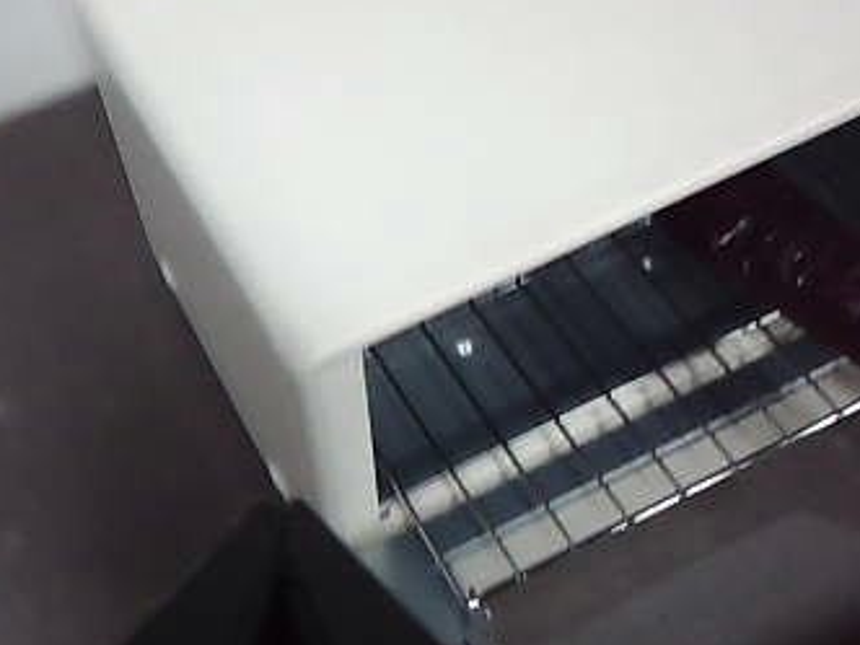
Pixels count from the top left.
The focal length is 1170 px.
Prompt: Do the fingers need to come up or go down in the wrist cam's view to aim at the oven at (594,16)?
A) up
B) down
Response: A) up

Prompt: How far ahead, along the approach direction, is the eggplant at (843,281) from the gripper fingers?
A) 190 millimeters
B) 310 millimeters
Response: B) 310 millimeters

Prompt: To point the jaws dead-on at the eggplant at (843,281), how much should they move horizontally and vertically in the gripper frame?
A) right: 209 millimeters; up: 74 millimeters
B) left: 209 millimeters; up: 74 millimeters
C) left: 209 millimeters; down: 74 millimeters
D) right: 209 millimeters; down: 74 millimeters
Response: D) right: 209 millimeters; down: 74 millimeters

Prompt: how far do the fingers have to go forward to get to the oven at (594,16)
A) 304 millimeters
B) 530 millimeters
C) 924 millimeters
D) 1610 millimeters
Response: A) 304 millimeters

